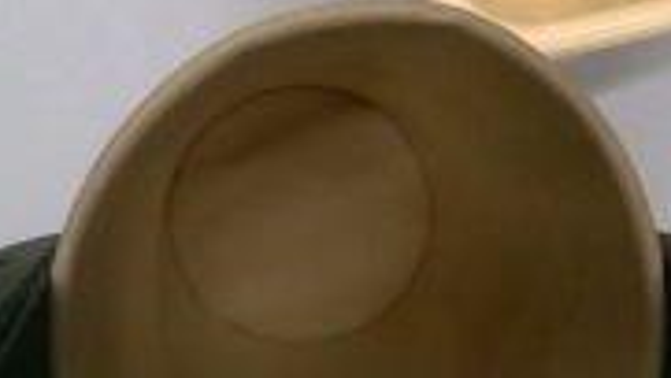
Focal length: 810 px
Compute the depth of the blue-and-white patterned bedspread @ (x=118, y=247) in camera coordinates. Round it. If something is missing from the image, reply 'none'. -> none
Say the depth of the cup @ (x=354, y=346). Round it. If something is missing from the image, reply 'none'. -> approx. 0.16 meters
